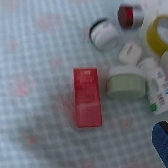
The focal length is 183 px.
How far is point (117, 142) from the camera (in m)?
0.295
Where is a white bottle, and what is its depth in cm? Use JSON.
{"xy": [158, 87], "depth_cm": 29.8}
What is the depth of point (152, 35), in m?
0.352
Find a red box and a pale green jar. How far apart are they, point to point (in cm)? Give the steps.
Red box: at (86, 96), depth: about 28.7 cm
Pale green jar: at (125, 86), depth: about 28.7 cm
Difference in the image plane: about 6.5 cm
Depth difference = 28.7 - 28.7 = 0.0 cm
Distance = sqrt(difference in the image plane^2 + depth difference^2) = sqrt(6.5^2 + 0.0^2) = 6.5 cm
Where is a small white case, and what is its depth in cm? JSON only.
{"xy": [130, 53], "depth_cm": 35.0}
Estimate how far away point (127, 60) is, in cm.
34.1
